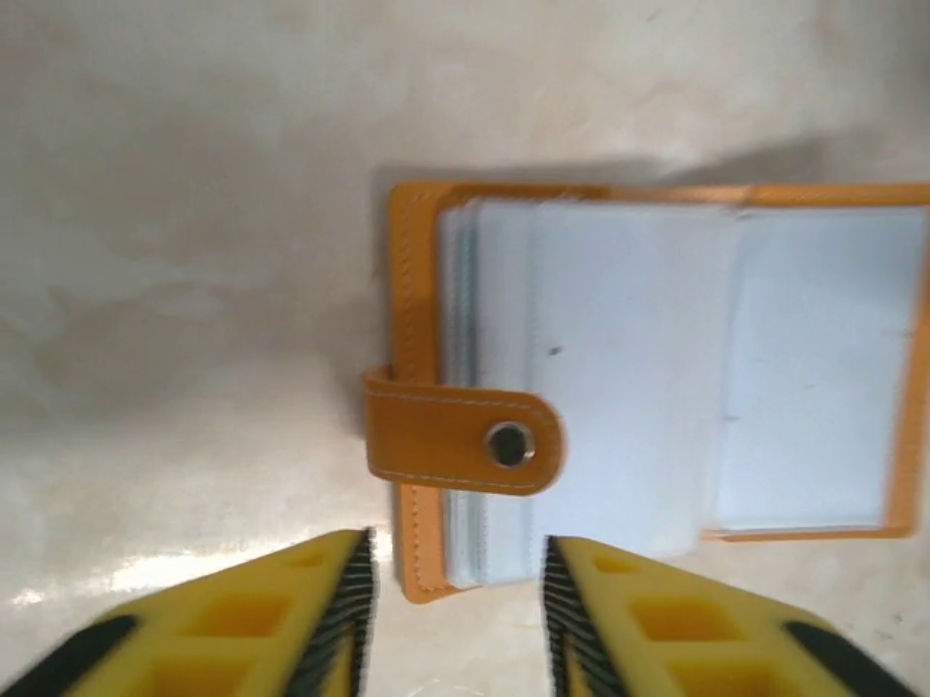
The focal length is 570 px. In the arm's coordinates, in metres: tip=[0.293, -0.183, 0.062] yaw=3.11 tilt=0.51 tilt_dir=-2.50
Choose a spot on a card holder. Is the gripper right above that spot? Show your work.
Card holder: pixel (422, 449)
Where the gripper would land: (401, 494)
Offset right in the image ≈ 0.004 m
Offset up in the image ≈ 0.010 m
Image right, in the arm's axes = (cos(yaw), sin(yaw)) = (cos(3.11), sin(3.11)) = (-1.000, 0.032)
Image up, in the arm's axes = (-sin(yaw), cos(yaw)) = (-0.032, -1.000)
Move = offset right × image right + offset up × image up = 0.004 × (-1.000, 0.032) + 0.010 × (-0.032, -1.000) = (-0.004, -0.010) m
New position = tip + move = (0.293, -0.183) + (-0.004, -0.010) = (0.289, -0.193) m
Length of the move = √((-0.004)² + (-0.010)²) = 0.011 m
Lined up (within 0.02 m)? 0.011 < 0.02, so yes
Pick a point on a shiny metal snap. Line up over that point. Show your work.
Shiny metal snap: pixel (509, 442)
Where the gripper would land: (401, 494)
Offset right in the image ≈ 0.019 m
Offset up in the image ≈ 0.014 m
Image right, in the arm's axes = (cos(yaw), sin(yaw)) = (cos(3.11), sin(3.11)) = (-1.000, 0.032)
Image up, in the arm's axes = (-sin(yaw), cos(yaw)) = (-0.032, -1.000)
Move = offset right × image right + offset up × image up = 0.019 × (-1.000, 0.032) + 0.014 × (-0.032, -1.000) = (-0.019, -0.013) m
New position = tip + move = (0.293, -0.183) + (-0.019, -0.013) = (0.274, -0.196) m
Length of the move = √((-0.019)² + (-0.013)²) = 0.023 m
Lined up to begin with (within 0.02 m)? 0.023 ≥ 0.02, so no
